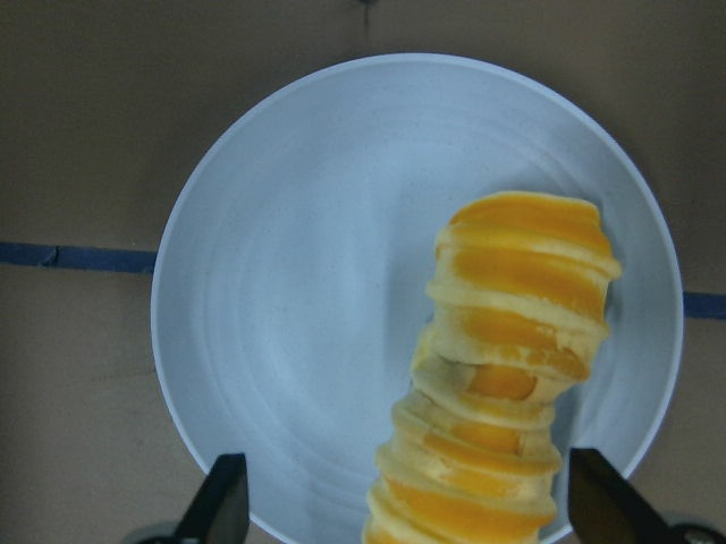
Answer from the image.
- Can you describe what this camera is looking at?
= The camera looks down at a round, pale plate holding a long, golden-brown piece of bread with ridges wrapped around it. The plate sits on a brownish surface with a dark blue strip running across it. The dark tips of a gripper show at the bottom edge.
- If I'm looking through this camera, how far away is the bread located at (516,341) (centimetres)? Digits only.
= 16.7
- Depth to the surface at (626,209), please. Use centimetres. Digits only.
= 19.2
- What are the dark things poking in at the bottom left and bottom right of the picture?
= The gripper's fingers
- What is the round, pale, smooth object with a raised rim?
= A plate
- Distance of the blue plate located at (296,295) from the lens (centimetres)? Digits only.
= 22.5
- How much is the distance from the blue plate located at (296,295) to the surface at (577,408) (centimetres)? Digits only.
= 12.5
